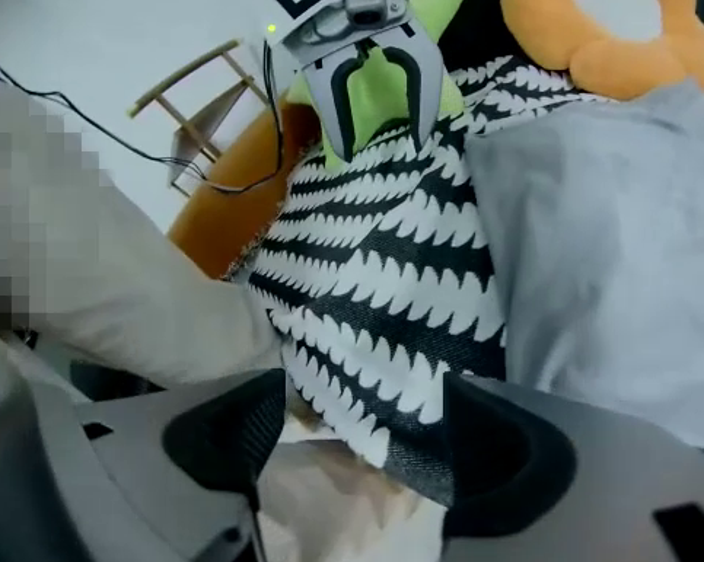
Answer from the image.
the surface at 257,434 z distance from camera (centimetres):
7
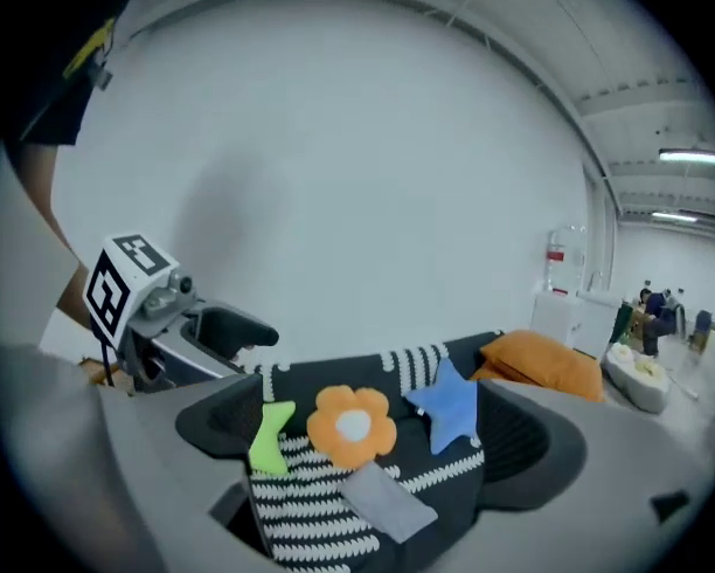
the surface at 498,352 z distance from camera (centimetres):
64
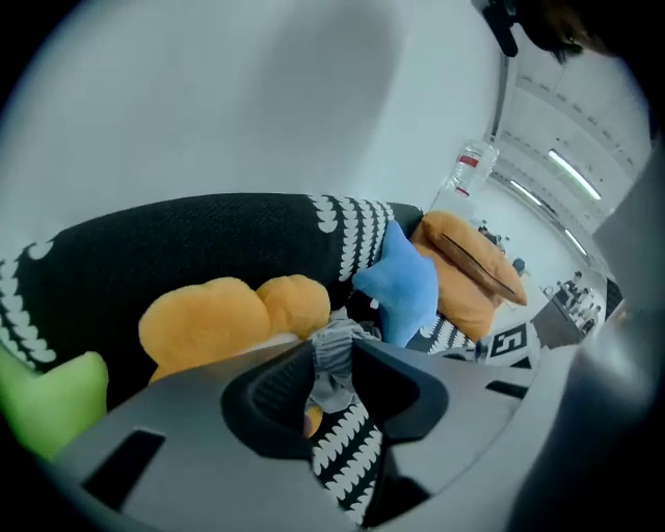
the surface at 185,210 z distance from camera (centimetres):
14
